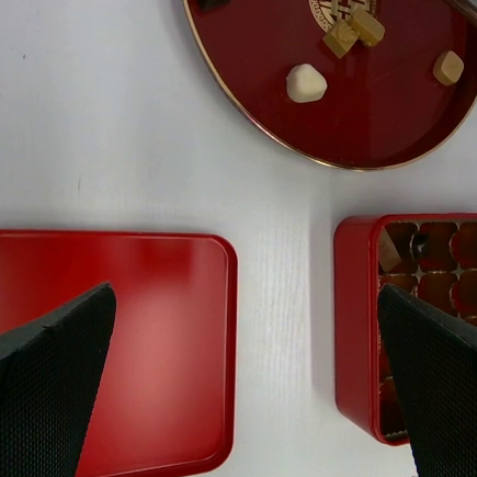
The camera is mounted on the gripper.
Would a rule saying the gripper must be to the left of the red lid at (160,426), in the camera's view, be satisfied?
no
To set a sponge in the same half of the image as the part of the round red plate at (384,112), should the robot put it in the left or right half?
right
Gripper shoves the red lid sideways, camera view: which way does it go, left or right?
left
